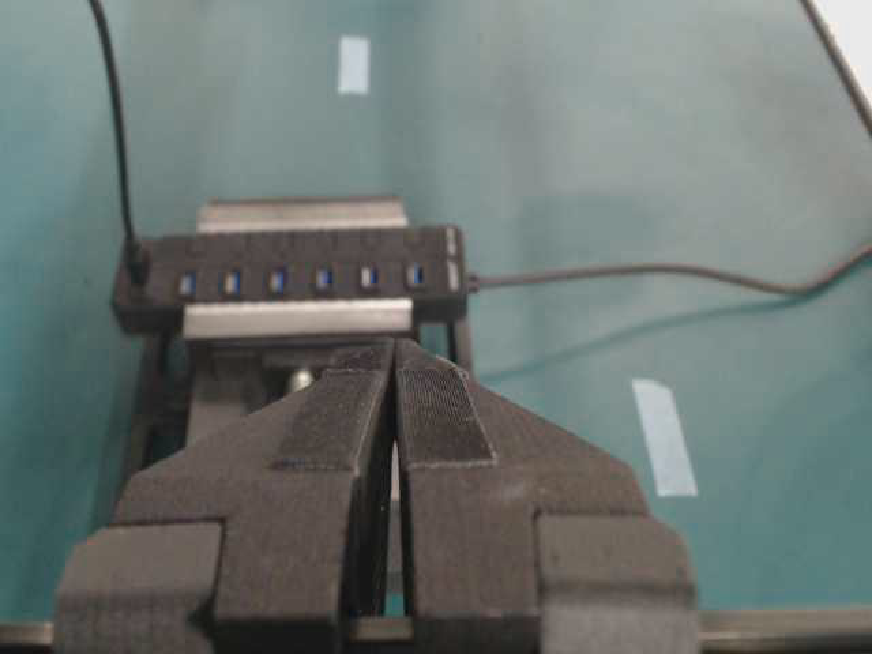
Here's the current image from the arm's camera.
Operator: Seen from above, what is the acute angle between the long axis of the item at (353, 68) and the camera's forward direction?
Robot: 5 deg
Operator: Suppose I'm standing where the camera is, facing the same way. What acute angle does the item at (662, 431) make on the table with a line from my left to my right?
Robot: 87 deg
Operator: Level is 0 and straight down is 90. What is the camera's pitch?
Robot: 53 deg
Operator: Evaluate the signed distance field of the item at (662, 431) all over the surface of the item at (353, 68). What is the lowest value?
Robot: 10.3 inches
